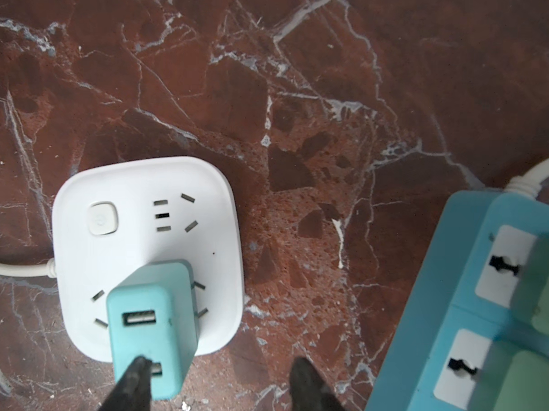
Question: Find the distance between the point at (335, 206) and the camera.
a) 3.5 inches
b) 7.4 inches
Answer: b) 7.4 inches

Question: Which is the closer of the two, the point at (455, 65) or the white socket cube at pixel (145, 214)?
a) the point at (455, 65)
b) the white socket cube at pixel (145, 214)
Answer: b) the white socket cube at pixel (145, 214)

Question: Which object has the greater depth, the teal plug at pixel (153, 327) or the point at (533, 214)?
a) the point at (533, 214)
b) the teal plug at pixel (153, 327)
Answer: a) the point at (533, 214)

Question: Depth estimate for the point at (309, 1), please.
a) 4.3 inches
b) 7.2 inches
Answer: b) 7.2 inches

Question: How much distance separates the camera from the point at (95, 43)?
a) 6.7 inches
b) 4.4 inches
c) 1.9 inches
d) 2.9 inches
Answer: a) 6.7 inches

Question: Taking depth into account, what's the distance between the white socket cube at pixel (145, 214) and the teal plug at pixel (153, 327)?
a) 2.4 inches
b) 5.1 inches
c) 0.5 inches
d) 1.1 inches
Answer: a) 2.4 inches

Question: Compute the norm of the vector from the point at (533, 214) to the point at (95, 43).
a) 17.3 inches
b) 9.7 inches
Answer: b) 9.7 inches

